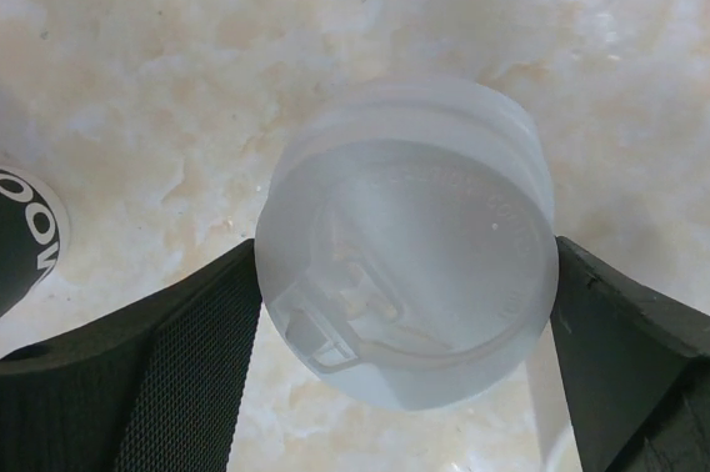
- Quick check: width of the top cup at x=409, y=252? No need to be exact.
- 7 cm
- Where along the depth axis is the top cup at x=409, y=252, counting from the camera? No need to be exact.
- 12 cm
